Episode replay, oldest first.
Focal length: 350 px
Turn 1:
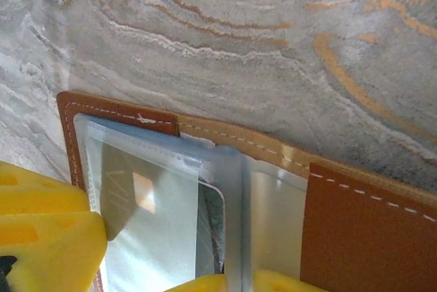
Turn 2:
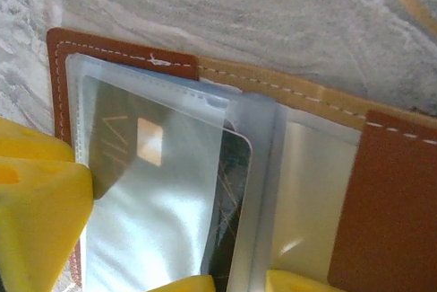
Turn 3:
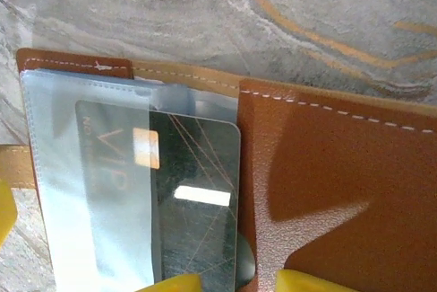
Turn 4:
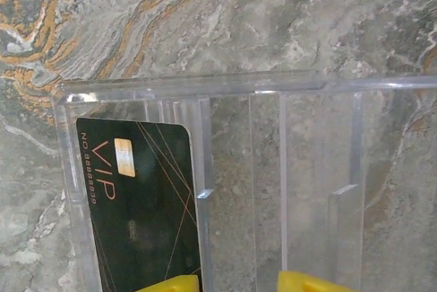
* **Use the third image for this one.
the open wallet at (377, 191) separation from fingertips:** 45 millimeters.
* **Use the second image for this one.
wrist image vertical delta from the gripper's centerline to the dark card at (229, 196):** 29 millimeters up.
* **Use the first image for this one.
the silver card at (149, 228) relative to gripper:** 26 millimeters left / 11 millimeters up / 12 millimeters forward.
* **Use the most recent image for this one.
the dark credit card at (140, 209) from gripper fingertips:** 34 millimeters.
